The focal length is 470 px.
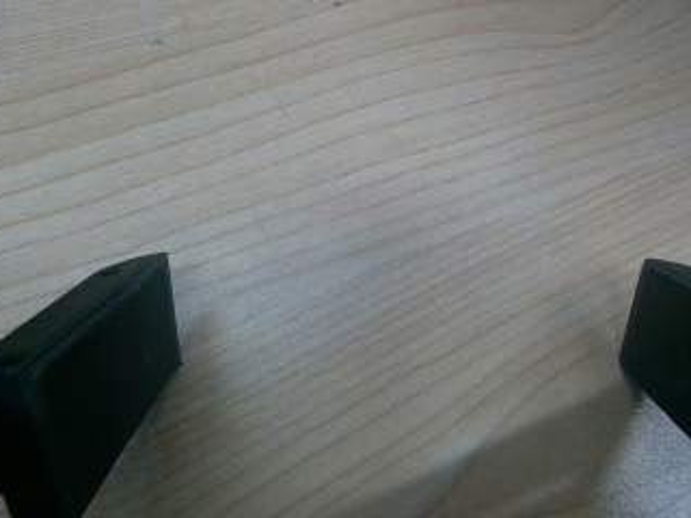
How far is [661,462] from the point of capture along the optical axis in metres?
0.092

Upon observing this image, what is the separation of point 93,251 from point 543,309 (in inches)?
4.12

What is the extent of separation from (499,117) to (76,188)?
0.365 ft

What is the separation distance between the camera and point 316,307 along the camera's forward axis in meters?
0.105

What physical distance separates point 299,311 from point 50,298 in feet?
0.183

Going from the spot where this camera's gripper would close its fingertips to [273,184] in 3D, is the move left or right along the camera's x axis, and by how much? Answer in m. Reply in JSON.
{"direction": "left", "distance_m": 0.030}

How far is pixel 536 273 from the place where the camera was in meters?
0.108

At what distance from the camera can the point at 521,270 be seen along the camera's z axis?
108 millimetres

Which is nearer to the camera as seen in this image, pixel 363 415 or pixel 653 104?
pixel 363 415

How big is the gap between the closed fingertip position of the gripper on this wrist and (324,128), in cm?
4.7

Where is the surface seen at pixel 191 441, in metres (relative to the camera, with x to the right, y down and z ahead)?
(-0.031, 0.037, 0.094)

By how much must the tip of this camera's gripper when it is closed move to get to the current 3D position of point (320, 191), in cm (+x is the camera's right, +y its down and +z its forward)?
(-1.8, -2.5, 0.4)

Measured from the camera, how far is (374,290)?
0.107 m

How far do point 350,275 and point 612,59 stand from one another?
10.1 cm

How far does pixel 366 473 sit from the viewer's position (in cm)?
9.1

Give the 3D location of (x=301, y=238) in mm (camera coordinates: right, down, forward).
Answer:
(-10, -5, 112)

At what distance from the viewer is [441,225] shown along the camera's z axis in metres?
0.113

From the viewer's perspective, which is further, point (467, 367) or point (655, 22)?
point (655, 22)

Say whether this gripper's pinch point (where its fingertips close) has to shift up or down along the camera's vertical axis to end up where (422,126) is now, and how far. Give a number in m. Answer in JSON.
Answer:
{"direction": "up", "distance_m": 0.043}

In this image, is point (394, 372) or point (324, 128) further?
point (324, 128)

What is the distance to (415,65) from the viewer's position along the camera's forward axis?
0.438 feet

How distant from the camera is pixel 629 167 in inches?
4.67

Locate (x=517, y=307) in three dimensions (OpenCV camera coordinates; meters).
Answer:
(0.039, 0.011, 0.105)

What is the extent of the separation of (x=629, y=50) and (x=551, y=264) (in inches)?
2.99

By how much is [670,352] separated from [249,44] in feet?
0.425
